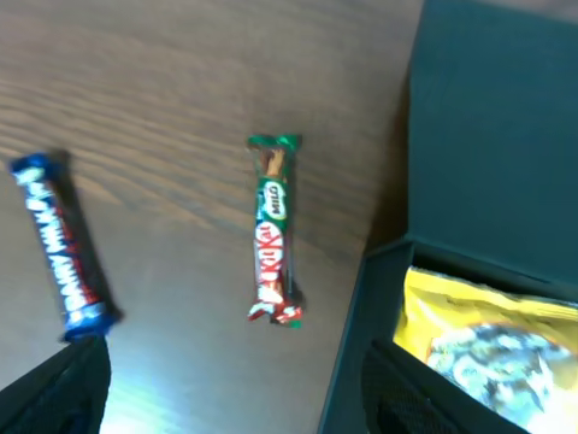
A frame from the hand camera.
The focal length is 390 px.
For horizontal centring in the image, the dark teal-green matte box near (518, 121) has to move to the left.
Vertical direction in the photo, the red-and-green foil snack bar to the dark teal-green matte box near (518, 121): up.
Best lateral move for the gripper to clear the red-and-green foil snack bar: left.
